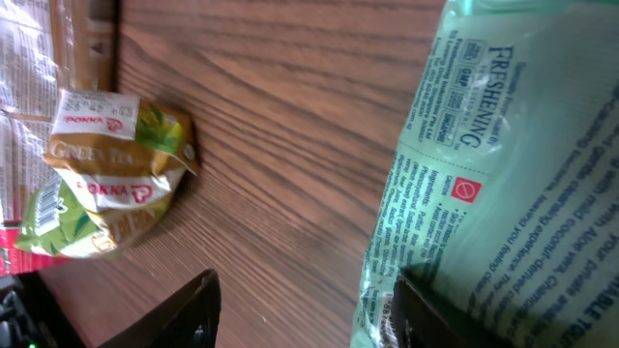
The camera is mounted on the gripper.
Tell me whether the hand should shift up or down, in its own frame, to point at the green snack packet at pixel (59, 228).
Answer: down
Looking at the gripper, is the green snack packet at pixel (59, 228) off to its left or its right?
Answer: left
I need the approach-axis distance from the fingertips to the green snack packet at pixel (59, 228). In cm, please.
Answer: 6.9 cm
